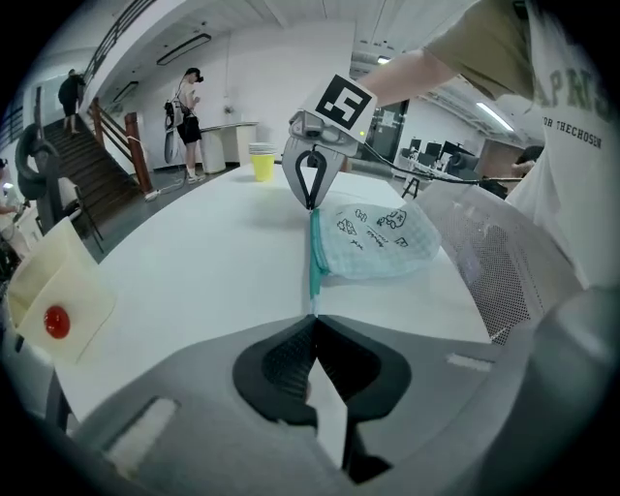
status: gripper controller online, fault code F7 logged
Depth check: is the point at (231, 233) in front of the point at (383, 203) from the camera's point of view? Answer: yep
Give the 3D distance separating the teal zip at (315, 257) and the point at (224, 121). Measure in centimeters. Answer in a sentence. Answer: The distance from the teal zip at (315, 257) to the point at (224, 121) is 311.2 cm.
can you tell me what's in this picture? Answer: a fisheye view from a gripper shows a second gripper over a white table holding the edge of a pale teal checked pouch with black drawings, with people, stairs and computers in the background.
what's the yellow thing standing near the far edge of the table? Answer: a stack of cups
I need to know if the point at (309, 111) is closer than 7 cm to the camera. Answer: nope
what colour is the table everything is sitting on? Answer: white
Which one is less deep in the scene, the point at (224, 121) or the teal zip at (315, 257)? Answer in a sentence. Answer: Looking at the point at (224, 121) and the teal zip at (315, 257), what sits nearer the lens is the teal zip at (315, 257).
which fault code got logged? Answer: F7
